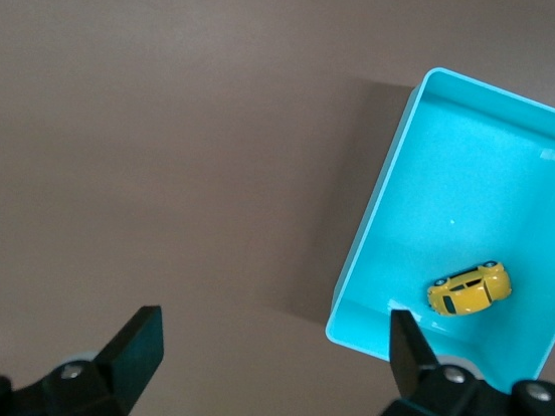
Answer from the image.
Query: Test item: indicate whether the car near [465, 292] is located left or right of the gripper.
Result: right
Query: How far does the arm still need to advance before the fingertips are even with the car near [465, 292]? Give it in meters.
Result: 0.31 m
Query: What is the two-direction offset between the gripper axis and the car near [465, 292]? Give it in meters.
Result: 0.22 m to the right / 0.12 m down
